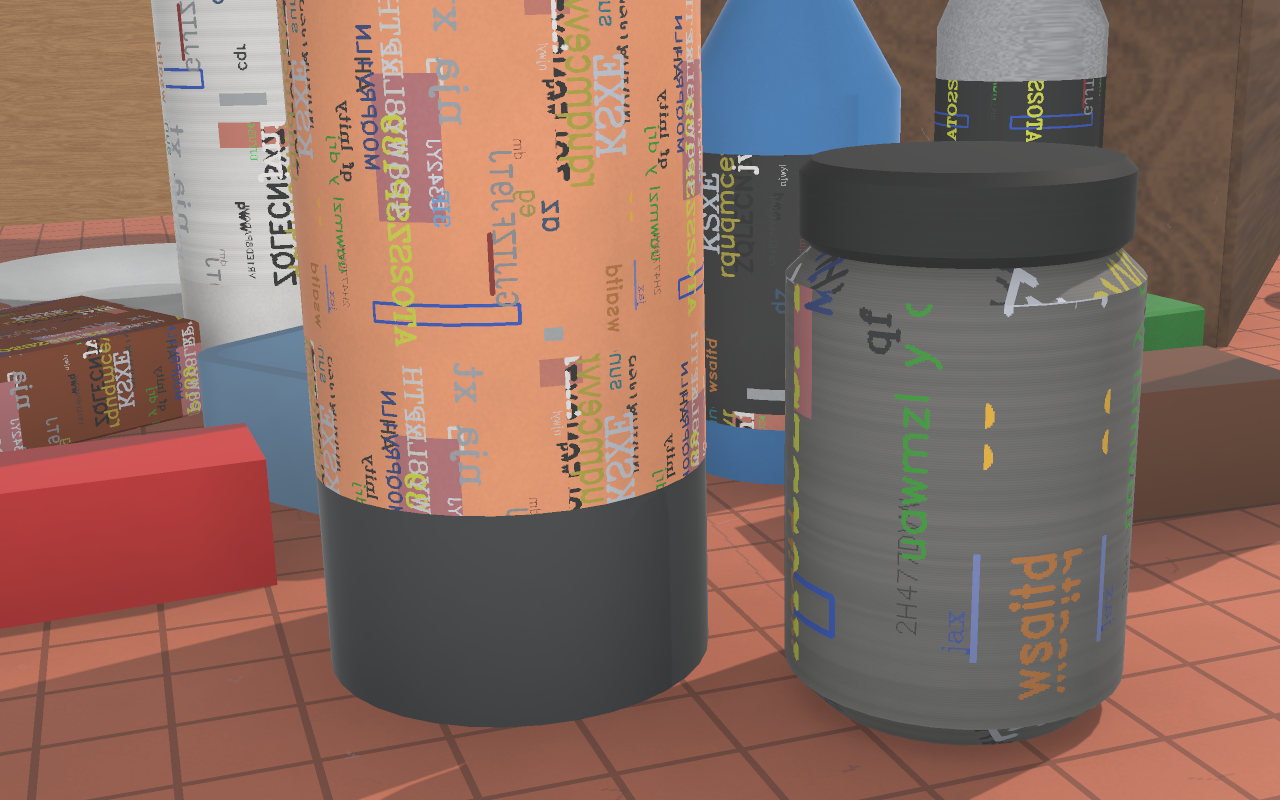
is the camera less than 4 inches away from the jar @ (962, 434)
no
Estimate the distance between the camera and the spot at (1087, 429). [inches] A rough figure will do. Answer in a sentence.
The estimated depth of the spot at (1087, 429) from the camera is 10 inches.
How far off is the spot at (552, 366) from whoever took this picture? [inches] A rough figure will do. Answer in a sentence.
The spot at (552, 366) has a depth from the camera of 10 inches.
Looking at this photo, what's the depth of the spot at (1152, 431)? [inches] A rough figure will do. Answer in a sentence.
By my estimate, the spot at (1152, 431) is 14 inches from the camera.
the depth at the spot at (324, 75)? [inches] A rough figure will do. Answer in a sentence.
The distance from the camera to the spot at (324, 75) comes out to 10 inches.
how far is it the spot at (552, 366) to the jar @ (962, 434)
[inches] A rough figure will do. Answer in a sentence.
In the real scene, the spot at (552, 366) and the jar @ (962, 434) are separated by 3 inches, point to point.
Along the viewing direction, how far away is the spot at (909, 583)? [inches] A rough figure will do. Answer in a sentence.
The distance from the camera to the spot at (909, 583) comes out to 10 inches.
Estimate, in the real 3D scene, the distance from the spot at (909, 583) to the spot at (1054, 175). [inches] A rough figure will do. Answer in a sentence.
Taking depth into account, the spot at (909, 583) and the spot at (1054, 175) are 3 inches apart.
